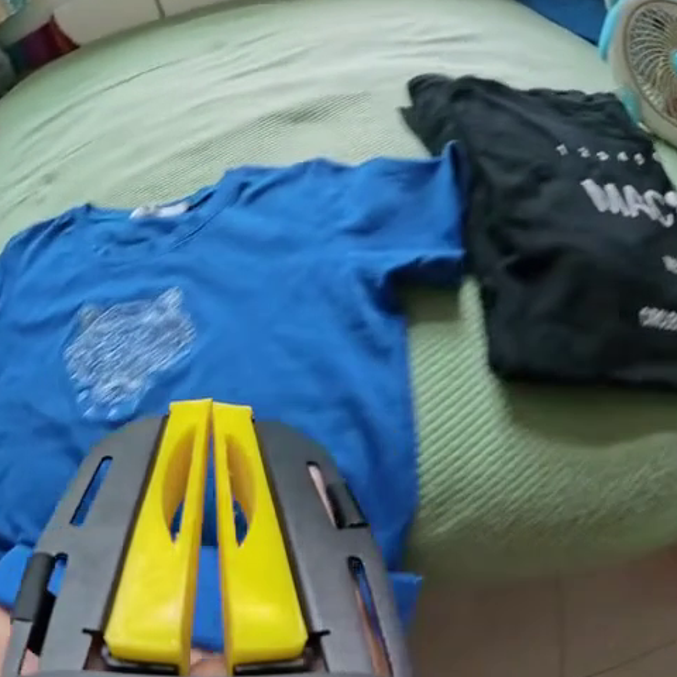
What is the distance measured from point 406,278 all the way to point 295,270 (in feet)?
0.290

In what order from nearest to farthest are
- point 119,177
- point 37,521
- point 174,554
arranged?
point 174,554, point 37,521, point 119,177

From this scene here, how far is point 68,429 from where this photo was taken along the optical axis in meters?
0.251

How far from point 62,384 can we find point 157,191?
24.3 centimetres

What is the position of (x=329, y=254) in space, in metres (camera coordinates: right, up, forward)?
(-0.006, 0.067, 0.320)

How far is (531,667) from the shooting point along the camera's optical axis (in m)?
0.473

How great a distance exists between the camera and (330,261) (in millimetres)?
315

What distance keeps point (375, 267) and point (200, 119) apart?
1.223 ft

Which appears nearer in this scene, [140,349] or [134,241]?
[140,349]

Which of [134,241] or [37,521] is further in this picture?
[134,241]

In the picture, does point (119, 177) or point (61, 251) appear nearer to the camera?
point (61, 251)

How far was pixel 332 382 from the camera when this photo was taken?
0.262 m

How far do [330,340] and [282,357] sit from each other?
1.39 inches

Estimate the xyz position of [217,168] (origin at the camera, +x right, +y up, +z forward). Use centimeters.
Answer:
(-12.2, 19.3, 41.3)

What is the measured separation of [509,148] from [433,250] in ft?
0.412

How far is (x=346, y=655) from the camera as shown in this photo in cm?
5.1

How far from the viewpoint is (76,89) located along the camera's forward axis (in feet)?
2.284

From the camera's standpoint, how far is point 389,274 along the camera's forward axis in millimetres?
282

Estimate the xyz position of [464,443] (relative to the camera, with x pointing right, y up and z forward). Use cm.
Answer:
(8.2, -6.2, 24.4)

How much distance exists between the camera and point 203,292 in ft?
1.032

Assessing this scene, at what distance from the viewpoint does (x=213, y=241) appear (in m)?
0.346

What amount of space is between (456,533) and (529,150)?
0.300 m

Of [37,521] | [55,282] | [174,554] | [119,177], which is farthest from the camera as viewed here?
[119,177]
